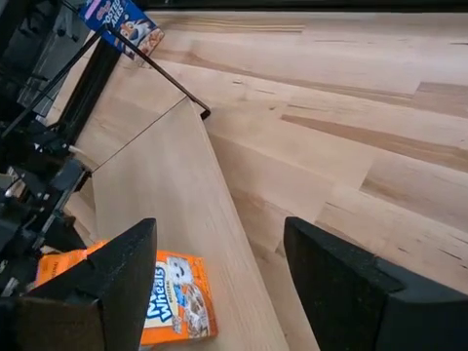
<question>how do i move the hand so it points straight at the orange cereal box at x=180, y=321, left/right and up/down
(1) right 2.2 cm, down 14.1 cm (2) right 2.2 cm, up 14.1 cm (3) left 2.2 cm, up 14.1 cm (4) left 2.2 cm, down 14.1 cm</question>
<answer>(4)</answer>
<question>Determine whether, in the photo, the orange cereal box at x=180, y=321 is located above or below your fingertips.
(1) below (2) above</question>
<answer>(1)</answer>
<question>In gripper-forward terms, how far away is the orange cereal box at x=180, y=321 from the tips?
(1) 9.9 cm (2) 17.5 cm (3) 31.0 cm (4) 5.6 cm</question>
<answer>(1)</answer>
